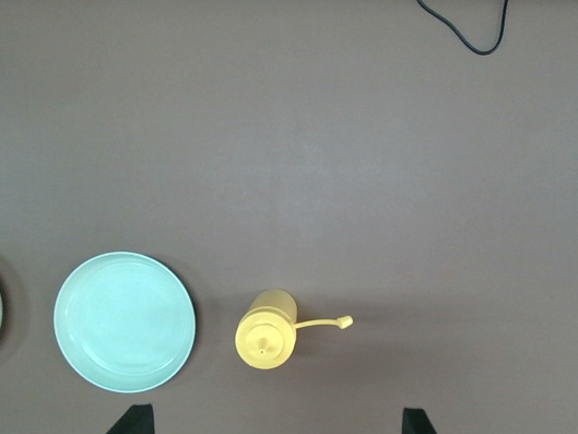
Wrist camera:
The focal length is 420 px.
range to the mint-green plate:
0.599 metres
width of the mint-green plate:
0.197 metres
